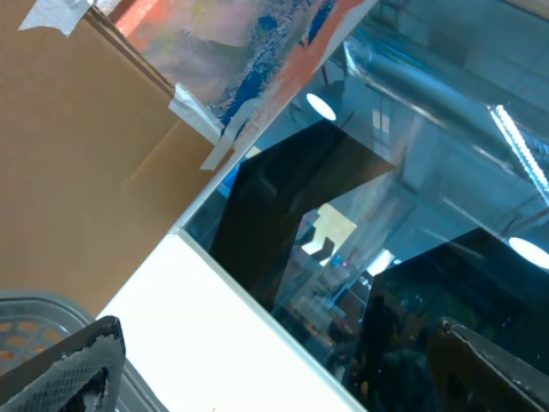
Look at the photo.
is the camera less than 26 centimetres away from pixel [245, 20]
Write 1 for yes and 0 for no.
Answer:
0
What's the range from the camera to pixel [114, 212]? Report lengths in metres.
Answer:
~0.689 metres
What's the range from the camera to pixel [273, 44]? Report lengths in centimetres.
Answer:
~73.4 centimetres
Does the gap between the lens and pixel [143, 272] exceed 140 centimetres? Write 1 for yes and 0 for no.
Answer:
0
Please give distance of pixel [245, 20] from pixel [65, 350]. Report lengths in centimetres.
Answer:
~66.4 centimetres
